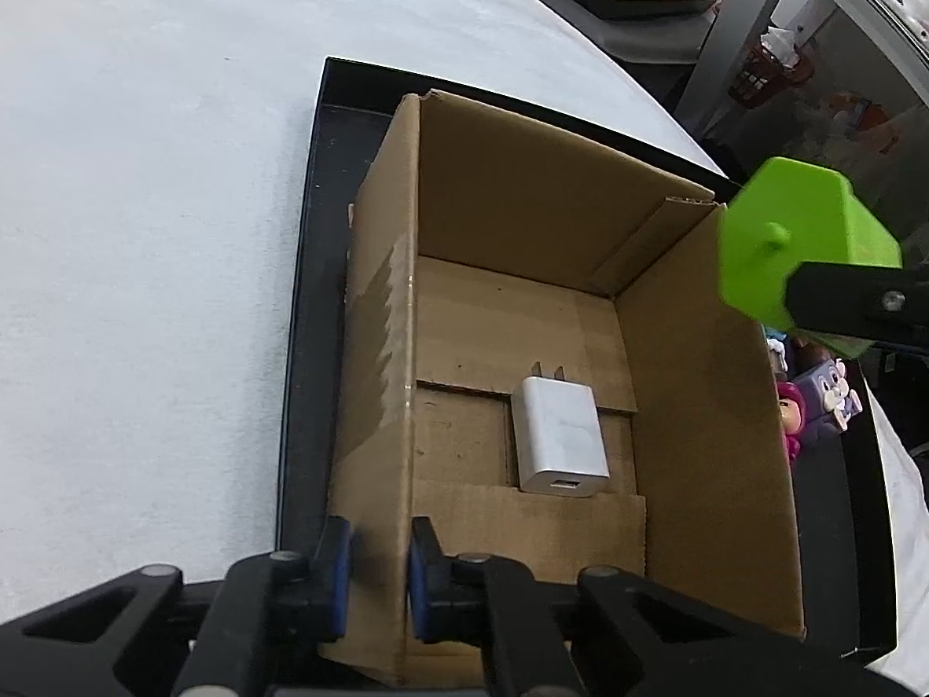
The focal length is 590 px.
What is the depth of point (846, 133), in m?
0.516
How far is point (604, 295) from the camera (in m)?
0.294
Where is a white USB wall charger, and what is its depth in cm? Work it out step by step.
Location: (559, 449)
Opposite edges: (553, 377), (566, 496)
Size in the image = √((566 − 553)² + (496 − 377)²) = 120 px
Real size ≈ 5.1 cm
Depth = focal length × real size ÷ size in the image = 590 × 5.1 ÷ 120 = 25.1 cm
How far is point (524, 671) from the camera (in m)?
0.065
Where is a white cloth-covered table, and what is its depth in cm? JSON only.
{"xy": [33, 221], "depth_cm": 24.1}
